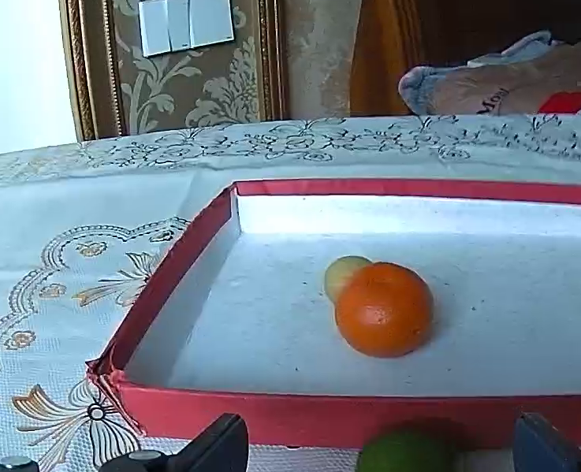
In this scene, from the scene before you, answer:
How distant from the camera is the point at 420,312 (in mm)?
248

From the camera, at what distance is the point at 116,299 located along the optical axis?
0.324 meters

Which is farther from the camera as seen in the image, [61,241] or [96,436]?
[61,241]

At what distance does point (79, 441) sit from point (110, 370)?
1.43 inches

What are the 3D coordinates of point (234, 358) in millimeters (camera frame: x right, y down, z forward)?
(-26, 56, 266)

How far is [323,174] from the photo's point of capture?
1.529ft

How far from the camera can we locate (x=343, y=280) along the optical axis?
27.8cm

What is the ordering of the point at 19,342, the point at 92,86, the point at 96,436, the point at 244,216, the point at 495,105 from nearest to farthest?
the point at 96,436
the point at 19,342
the point at 244,216
the point at 92,86
the point at 495,105

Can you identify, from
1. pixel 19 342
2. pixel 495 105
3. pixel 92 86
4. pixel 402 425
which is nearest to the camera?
pixel 402 425

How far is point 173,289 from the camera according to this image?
284 millimetres

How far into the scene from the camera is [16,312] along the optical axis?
1.045 ft

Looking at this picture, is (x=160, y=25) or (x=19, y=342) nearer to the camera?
(x=19, y=342)

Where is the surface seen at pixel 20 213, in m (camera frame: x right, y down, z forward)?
(-0.227, -0.022, 0.458)

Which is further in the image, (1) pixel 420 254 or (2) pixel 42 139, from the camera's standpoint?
(2) pixel 42 139

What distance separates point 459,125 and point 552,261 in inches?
12.01

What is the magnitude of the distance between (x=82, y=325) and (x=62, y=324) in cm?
1.3

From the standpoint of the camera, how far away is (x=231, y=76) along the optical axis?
3.361ft

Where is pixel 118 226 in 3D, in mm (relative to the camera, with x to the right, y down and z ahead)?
(-125, -8, 417)

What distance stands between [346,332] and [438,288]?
0.077 meters

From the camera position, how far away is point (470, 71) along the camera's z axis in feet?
3.825

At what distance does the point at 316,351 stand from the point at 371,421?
7.3 cm

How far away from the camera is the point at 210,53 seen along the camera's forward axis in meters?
0.980
